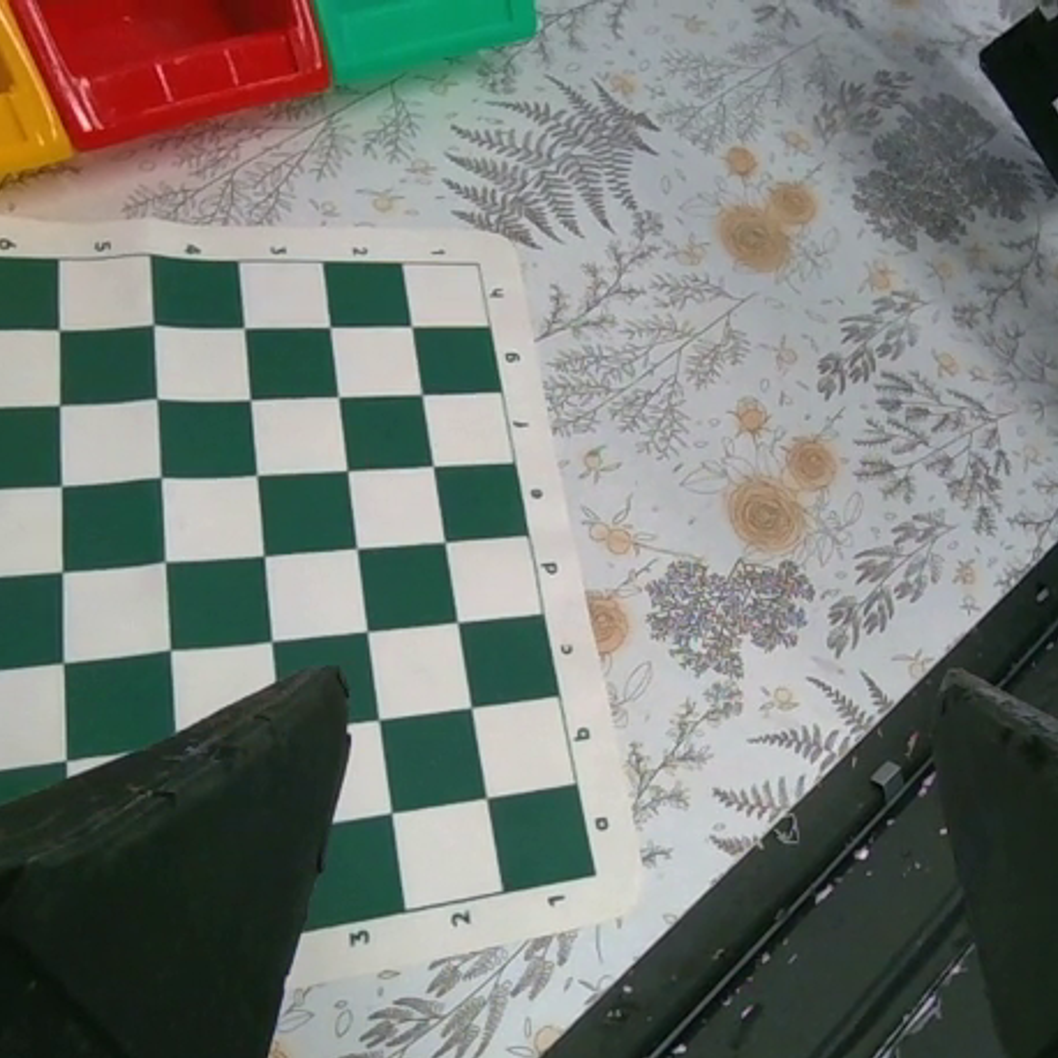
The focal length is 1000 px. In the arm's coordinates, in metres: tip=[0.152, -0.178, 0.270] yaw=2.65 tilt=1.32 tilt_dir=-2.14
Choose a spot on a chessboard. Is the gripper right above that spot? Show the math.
Chessboard: pixel (100, 472)
Going straight down, the gripper lands at: (443, 888)
Error right in the picture ≈ -0.151 m
Error up in the picture ≈ 0.154 m
Picture right, in the arm's axes = (cos(yaw), sin(yaw)) = (cos(2.65), sin(2.65)) = (-0.882, 0.472)
Picture up, in the arm's axes = (-sin(yaw), cos(yaw)) = (-0.472, -0.882)
Move = error right · picture right + error up · picture up = -0.151 · (-0.882, 0.472) + 0.154 · (-0.472, -0.882) = (0.060, -0.207) m
New position = tip + move = (0.152, -0.178) + (0.060, -0.207) = (0.212, -0.385) m
Length of the move = √(0.060² + (-0.207)²) = 0.216 m
Lined up (within 0.02 m)? 0.216 ≥ 0.02, so no
